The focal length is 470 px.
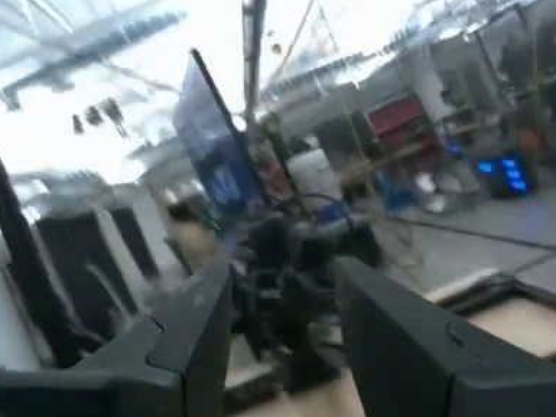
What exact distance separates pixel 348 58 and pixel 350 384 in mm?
4577

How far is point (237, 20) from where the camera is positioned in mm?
4289

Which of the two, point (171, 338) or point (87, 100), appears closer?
point (171, 338)

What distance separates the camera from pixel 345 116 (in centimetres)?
506.7

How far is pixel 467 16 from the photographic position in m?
4.634

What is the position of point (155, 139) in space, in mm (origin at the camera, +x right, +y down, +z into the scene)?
(-1165, -657, 4354)

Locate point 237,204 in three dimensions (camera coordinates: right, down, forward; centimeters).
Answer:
(-11.1, -1.2, 126.4)

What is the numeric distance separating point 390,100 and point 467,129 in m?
0.802

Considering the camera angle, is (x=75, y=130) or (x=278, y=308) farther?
(x=75, y=130)

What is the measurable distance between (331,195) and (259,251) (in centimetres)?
61.3

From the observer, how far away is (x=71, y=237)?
3.671 meters

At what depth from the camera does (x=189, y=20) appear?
4120 millimetres

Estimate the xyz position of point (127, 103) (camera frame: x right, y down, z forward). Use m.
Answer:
(-1.393, -0.977, 4.221)

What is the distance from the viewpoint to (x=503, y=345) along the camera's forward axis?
69 mm

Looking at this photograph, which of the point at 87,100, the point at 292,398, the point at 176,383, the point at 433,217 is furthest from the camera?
the point at 433,217

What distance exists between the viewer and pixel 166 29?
4093 mm

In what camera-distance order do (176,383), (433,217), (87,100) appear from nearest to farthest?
(176,383), (87,100), (433,217)

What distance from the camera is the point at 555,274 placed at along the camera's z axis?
2.932 meters

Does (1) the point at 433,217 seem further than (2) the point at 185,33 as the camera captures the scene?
Yes

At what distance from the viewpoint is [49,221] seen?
12.362ft

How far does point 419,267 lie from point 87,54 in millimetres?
3358

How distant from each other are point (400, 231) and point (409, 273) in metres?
1.188

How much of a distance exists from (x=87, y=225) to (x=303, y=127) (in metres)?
2.493
